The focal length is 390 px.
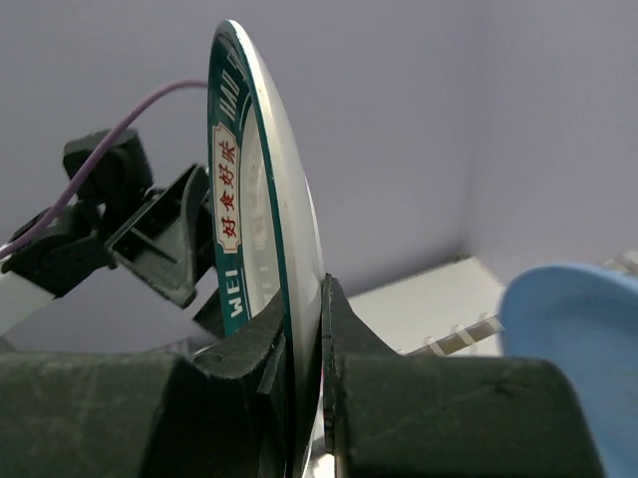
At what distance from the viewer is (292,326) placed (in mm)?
97

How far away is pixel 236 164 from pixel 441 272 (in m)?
0.814

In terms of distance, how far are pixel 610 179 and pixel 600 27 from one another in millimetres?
204

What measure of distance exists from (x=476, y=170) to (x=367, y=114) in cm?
29.1

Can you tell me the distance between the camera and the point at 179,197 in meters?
0.322

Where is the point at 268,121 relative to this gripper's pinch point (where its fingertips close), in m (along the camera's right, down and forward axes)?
(-0.011, -0.051, -0.039)

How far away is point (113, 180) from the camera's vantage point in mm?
335

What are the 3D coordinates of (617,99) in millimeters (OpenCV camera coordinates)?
(383, -182, 511)

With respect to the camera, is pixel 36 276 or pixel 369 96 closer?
pixel 36 276

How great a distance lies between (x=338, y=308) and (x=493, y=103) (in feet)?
2.486

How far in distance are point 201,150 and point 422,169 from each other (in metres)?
0.458

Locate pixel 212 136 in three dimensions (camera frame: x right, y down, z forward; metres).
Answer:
(-0.070, -0.061, 0.239)

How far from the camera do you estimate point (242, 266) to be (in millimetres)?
256

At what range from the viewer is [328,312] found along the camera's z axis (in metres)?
0.105

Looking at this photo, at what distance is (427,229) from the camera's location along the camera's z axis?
37.32 inches

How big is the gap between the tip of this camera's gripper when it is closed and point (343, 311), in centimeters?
4.5

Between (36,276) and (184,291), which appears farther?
(36,276)

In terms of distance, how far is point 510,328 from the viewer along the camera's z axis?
1.076 ft

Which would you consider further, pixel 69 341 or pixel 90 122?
pixel 69 341

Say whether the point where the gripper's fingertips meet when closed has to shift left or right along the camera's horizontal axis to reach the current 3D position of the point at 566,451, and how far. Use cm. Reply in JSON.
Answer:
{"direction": "right", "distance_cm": 2.3}

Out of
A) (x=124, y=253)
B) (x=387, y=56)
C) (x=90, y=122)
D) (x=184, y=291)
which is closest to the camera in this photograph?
(x=184, y=291)

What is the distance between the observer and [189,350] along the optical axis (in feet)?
2.883

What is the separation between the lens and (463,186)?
915mm

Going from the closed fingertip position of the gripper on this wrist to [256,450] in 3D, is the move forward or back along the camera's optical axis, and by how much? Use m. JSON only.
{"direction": "back", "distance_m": 0.089}

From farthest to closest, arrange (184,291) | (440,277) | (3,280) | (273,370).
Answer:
(440,277), (3,280), (184,291), (273,370)

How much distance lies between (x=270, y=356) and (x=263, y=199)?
151 millimetres

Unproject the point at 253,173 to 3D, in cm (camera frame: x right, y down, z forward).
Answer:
(-4.2, -3.6, 22.2)
